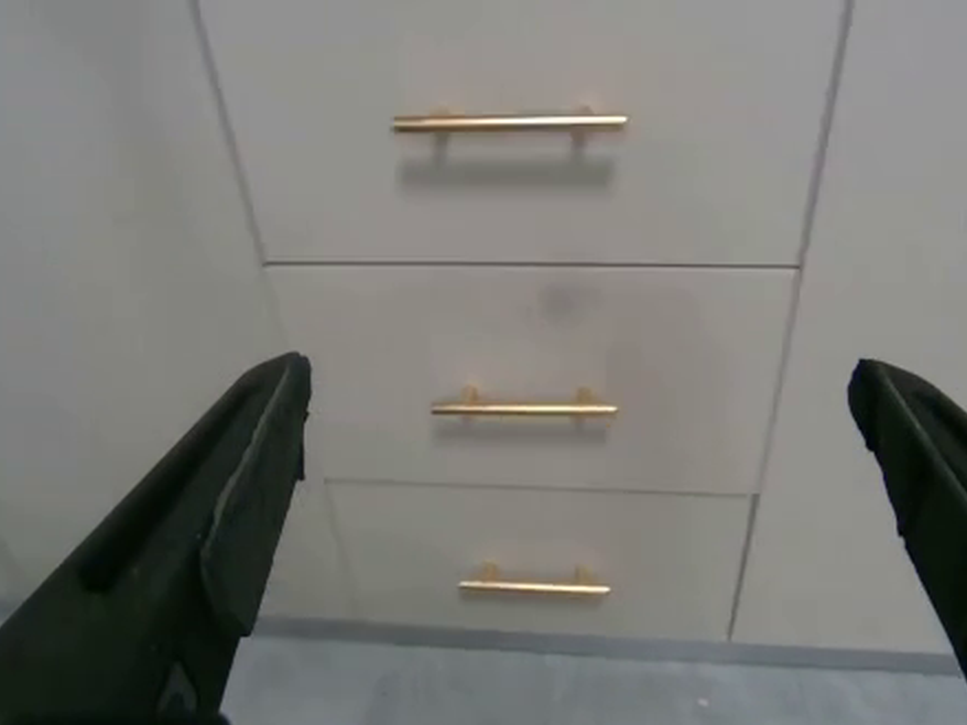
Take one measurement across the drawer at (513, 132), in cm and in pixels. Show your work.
Physical span ≈ 40.3 cm
Endpoints: (234, 132), (818, 132)
Span in pixels = 818 - 234 = 584 px
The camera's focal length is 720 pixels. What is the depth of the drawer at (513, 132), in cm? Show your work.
Distance = focal length · physical span / span in pixels = 720 · 40.3 / 584 = 49.7 cm
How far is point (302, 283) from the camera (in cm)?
57.6
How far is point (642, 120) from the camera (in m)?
0.480
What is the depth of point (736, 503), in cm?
69.1
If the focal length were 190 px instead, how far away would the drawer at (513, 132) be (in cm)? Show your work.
Distance = focal length · physical span / span in pixels = 190 · 40.3 / 584 = 13.1 cm
